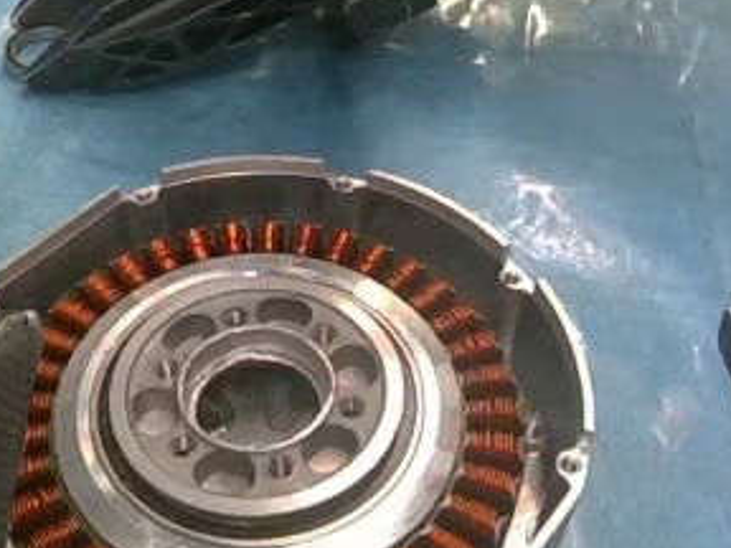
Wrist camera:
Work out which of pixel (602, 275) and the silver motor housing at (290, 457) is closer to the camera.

The silver motor housing at (290, 457).

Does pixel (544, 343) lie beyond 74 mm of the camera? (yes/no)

Yes.

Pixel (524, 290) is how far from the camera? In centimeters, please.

Around 15.3 cm.

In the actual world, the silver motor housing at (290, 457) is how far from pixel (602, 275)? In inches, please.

Around 3.6 in.

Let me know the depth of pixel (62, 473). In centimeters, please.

Around 13.2 cm.

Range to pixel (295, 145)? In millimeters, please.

Around 219 mm.

